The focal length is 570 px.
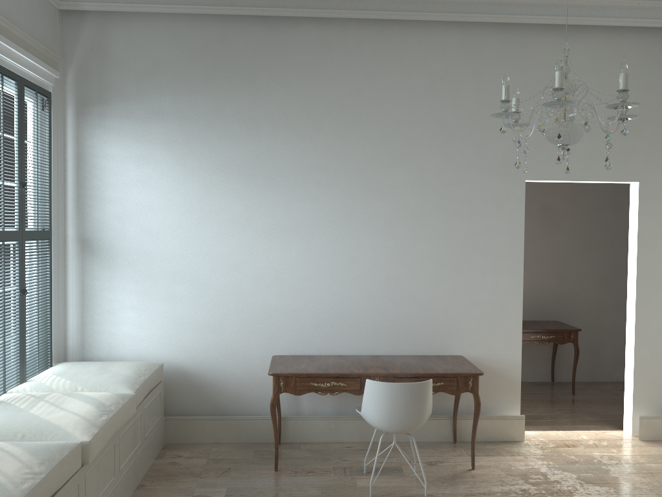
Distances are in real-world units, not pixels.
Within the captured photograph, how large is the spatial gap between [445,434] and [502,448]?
0.42 meters

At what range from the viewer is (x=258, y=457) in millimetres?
4020

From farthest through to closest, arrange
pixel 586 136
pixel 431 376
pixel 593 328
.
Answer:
pixel 593 328 > pixel 586 136 > pixel 431 376

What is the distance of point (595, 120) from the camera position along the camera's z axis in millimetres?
4441

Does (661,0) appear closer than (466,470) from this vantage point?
No

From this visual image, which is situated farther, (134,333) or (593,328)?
(593,328)

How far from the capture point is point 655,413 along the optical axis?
14.9 ft

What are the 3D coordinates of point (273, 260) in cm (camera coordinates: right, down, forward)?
(-43, 9, 436)

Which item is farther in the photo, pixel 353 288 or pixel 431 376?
pixel 353 288

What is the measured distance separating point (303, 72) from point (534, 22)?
1775mm

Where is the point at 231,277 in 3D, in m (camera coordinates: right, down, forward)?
(-0.76, 0.22, 4.34)

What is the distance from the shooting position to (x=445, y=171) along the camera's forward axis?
4397 millimetres

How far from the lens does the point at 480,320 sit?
4.45m

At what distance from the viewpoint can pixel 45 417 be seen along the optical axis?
2.88m

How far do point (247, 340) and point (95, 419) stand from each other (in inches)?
61.6

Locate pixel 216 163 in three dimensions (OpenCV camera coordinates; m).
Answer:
(-0.86, -0.64, 4.31)

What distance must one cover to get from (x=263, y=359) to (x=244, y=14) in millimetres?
2567

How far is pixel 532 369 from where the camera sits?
6.14m

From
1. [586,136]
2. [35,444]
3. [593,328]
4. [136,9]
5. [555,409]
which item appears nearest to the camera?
[35,444]

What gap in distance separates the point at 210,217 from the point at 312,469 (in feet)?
6.39

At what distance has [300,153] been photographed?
4340 mm

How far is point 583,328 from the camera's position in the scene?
616 centimetres

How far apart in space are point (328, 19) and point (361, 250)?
5.77ft
